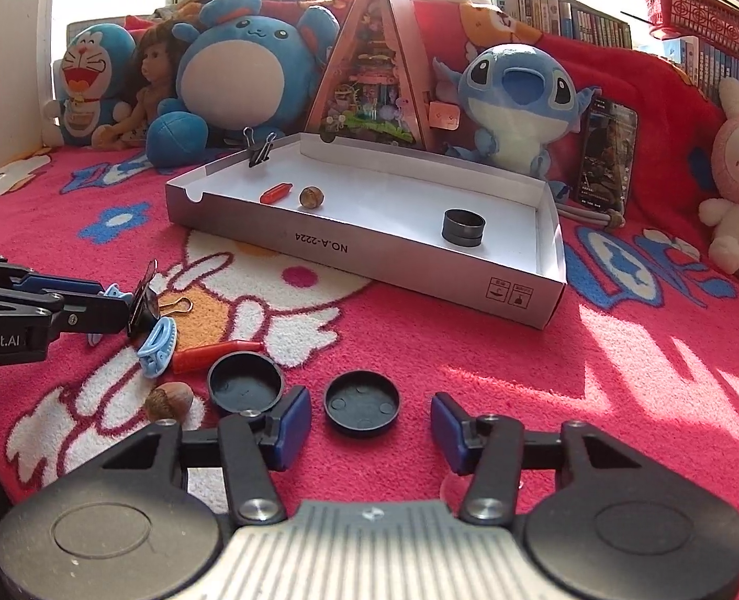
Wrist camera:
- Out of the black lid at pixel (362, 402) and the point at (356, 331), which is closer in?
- the black lid at pixel (362, 402)
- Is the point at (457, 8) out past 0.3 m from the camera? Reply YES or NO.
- YES
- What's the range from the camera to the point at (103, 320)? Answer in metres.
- roughly 0.160 m
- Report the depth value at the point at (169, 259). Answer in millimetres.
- roughly 250 mm
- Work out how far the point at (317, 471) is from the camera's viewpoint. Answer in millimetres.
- roughly 140 mm
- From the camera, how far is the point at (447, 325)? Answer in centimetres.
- roughly 21.9 cm
